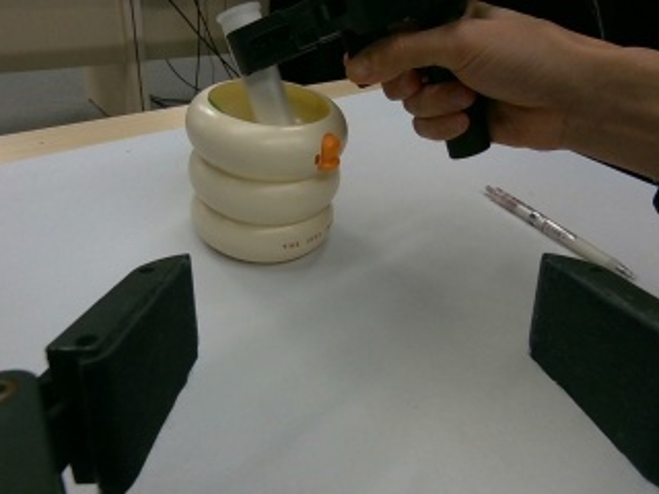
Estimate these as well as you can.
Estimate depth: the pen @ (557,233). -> About 38.6 cm
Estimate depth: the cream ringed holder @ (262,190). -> About 26.9 cm
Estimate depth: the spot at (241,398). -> About 22.6 cm
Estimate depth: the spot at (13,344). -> About 23.1 cm
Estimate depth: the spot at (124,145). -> About 41.4 cm
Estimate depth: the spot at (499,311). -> About 30.5 cm
